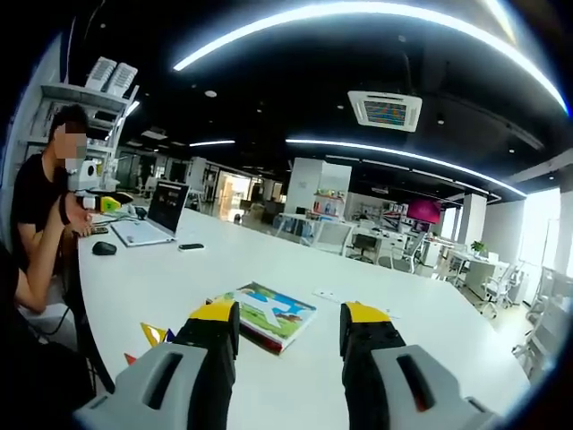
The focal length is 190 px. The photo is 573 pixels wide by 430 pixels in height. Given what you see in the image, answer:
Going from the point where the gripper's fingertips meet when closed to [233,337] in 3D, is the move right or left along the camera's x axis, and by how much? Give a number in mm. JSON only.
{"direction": "left", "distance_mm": 39}

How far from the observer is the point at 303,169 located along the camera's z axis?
217.86 inches

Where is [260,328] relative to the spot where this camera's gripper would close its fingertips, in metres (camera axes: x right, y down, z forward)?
(-0.067, 0.161, 0.189)

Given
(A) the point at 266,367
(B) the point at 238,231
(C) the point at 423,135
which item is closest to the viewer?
(A) the point at 266,367

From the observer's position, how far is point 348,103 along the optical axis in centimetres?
239.0

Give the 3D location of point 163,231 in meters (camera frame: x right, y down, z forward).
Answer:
(-0.603, 0.074, 0.764)

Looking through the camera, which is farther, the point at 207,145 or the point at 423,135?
the point at 207,145

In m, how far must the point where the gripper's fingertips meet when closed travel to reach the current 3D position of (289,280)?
0.544

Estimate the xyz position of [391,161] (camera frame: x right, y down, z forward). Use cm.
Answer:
(270.3, -143.3, 431.6)

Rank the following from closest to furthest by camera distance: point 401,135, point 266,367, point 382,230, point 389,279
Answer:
point 266,367, point 389,279, point 401,135, point 382,230

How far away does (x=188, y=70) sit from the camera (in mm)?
1974

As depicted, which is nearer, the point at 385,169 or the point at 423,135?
the point at 423,135

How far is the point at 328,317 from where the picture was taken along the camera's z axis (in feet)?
1.430

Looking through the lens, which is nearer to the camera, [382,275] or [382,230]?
[382,275]

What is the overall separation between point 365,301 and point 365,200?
5.155 m

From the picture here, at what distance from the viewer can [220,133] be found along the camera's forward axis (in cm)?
450.0

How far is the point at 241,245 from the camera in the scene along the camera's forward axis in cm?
98.2

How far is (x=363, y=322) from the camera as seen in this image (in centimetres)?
8.2

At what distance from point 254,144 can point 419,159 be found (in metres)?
4.398

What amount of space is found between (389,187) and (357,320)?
19.509 feet

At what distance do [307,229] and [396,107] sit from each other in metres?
3.993

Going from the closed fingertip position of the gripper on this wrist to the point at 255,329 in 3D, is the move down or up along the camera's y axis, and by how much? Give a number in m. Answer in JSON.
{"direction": "down", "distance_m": 0.161}

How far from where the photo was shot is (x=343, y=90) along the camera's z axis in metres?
2.128

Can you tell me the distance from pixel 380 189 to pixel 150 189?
6.899 meters

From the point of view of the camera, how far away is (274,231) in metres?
5.171

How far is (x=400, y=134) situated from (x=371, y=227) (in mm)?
1875

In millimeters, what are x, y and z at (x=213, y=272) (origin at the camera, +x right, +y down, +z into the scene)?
(-247, 185, 566)
